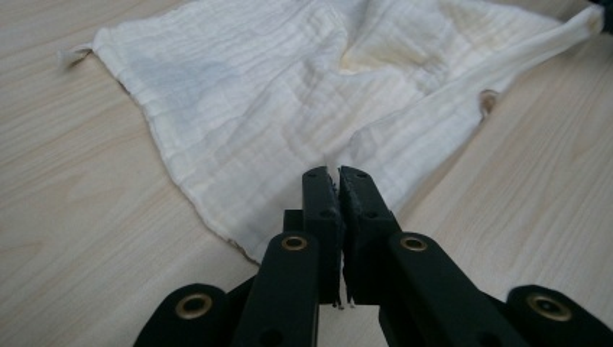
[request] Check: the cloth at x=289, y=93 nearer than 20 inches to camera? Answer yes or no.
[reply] Yes.
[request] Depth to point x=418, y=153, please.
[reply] 7.2 inches.
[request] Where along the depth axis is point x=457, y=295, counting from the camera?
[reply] 2.2 inches.
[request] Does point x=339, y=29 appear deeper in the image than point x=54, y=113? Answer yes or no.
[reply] Yes.
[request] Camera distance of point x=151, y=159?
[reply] 6.8 inches.
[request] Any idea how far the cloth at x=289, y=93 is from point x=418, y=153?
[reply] 3.5 inches.
